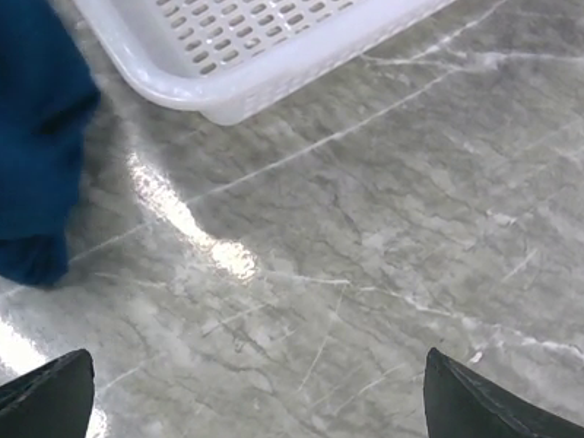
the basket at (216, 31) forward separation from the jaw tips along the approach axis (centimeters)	28
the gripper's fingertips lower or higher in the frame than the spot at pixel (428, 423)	higher
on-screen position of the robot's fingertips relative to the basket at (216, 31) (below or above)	below
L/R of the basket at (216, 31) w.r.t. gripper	left
